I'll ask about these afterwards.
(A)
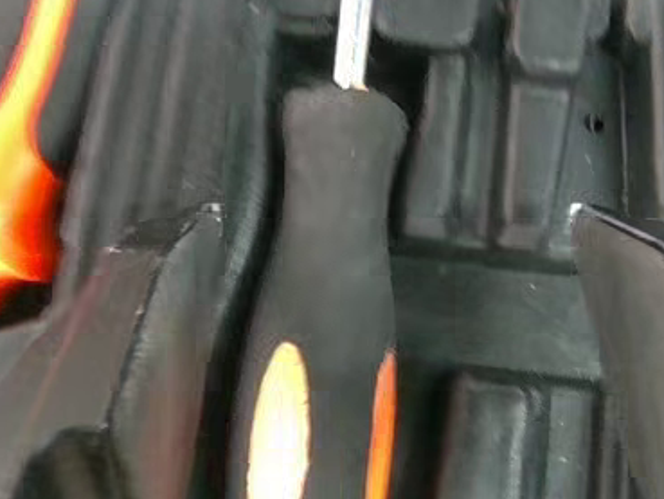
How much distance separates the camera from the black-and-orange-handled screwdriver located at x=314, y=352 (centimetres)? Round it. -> 10 cm.
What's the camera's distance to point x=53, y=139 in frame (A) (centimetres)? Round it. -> 11 cm.
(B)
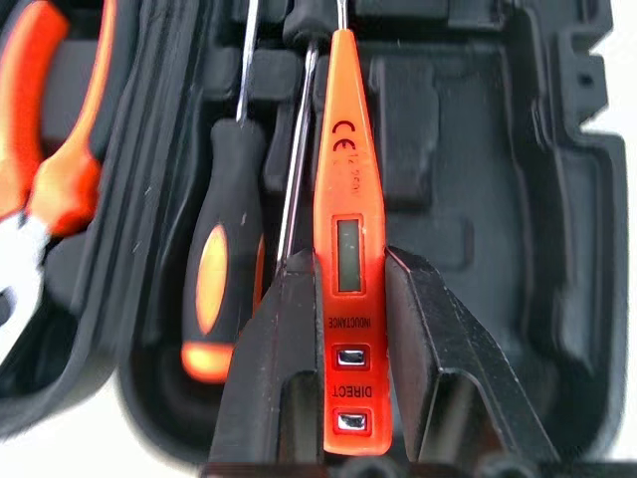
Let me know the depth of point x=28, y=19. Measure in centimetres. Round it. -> 15 cm.
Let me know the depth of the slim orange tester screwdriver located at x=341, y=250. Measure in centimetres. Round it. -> 9 cm.
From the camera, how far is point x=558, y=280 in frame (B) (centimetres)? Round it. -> 12 cm.
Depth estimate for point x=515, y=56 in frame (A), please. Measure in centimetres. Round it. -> 11 cm.
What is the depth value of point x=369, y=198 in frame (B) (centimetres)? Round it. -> 10 cm.
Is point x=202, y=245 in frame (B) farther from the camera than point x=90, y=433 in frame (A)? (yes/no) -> Yes.
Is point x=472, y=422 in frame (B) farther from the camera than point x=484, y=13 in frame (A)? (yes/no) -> No.
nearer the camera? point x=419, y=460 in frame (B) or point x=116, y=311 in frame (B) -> Point x=419, y=460 in frame (B).
